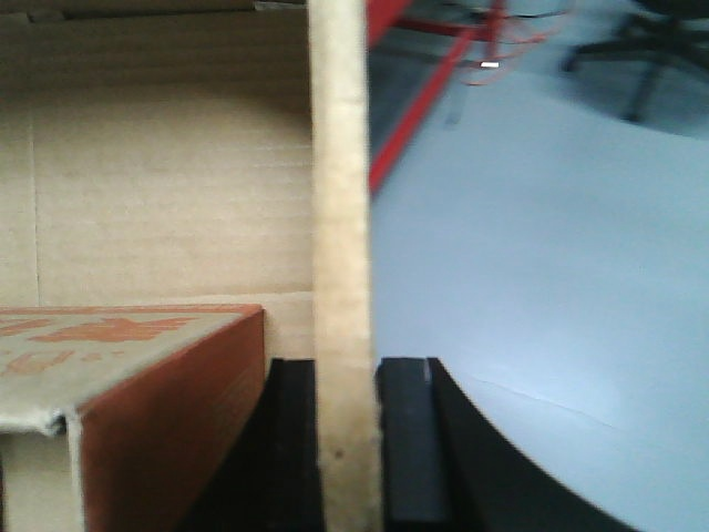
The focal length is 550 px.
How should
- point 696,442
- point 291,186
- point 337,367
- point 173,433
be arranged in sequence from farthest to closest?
point 696,442 > point 291,186 > point 173,433 > point 337,367

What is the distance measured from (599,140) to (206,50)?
1365 mm

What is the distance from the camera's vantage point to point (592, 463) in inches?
40.09

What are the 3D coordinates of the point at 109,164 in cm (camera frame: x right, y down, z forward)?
(-11.5, -3.9, 26.1)

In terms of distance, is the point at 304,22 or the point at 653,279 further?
the point at 653,279

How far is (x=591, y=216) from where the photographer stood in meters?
1.264

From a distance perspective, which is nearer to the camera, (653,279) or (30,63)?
(30,63)

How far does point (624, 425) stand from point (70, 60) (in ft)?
3.581

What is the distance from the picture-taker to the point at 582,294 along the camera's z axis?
45.18 inches

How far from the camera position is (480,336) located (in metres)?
1.123

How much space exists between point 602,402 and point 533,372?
0.436ft

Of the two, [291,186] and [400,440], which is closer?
[400,440]

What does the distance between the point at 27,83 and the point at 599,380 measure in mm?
1077

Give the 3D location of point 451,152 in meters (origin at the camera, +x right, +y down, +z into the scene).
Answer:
(0.252, -0.247, 1.419)

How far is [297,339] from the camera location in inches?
9.95

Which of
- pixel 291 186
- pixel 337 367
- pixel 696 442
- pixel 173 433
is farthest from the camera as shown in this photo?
pixel 696 442

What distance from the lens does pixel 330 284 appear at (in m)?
0.088

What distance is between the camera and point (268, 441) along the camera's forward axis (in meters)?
0.085

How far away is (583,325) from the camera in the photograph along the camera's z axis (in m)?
1.118

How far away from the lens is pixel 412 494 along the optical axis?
0.076 m

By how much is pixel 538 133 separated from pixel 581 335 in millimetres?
579

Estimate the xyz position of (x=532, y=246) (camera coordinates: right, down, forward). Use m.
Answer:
(0.397, -0.003, 1.224)

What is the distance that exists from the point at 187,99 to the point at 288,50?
0.172 ft
